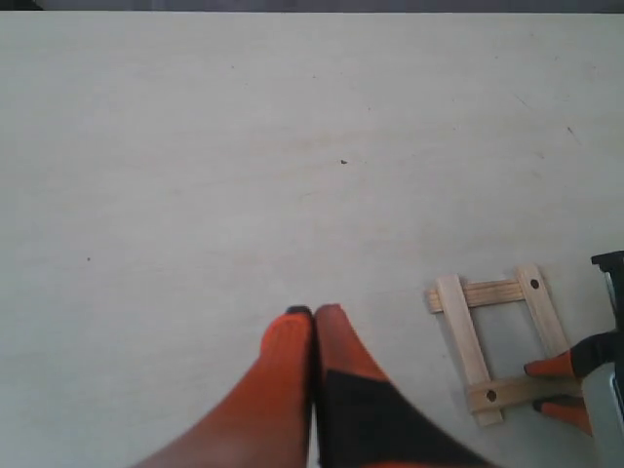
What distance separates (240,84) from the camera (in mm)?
461

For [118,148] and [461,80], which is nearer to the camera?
[118,148]

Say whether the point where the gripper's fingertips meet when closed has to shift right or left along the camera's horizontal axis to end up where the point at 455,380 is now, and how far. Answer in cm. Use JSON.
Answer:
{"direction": "right", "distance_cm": 10.7}

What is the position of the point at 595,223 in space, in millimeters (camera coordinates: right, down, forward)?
(273, 11, 465)

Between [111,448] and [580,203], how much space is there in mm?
452

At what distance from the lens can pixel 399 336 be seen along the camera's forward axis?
1.211ft

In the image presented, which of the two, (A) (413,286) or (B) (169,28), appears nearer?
(A) (413,286)

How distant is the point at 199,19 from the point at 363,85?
7.08 inches

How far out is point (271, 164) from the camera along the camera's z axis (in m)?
0.423

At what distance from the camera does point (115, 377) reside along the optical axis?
316mm

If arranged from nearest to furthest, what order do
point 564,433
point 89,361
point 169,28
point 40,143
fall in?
point 89,361
point 564,433
point 40,143
point 169,28

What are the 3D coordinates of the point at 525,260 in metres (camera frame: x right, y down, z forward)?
(0.190, 0.043, 0.427)

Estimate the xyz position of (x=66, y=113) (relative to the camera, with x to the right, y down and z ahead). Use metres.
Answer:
(-0.204, -0.083, 0.406)

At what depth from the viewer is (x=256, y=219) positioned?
393 millimetres

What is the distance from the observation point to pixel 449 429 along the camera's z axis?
343 millimetres

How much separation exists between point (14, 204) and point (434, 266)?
0.331 m

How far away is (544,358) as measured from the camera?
0.385m

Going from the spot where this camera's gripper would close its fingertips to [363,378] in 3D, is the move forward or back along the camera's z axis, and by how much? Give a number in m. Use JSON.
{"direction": "back", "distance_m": 0.037}

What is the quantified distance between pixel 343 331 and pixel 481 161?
0.414 m

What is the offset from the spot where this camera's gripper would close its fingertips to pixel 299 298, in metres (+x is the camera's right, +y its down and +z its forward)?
(-0.010, 0.035, 0.248)

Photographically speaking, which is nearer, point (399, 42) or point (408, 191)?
point (408, 191)

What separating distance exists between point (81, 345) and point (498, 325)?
31.2 cm

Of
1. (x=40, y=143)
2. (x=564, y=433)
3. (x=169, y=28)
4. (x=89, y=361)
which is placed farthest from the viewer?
(x=169, y=28)

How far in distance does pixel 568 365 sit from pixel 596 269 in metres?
0.157

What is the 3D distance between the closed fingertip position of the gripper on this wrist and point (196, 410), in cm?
23.3

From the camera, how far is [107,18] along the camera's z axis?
0.467m

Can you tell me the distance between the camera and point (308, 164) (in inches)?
16.97
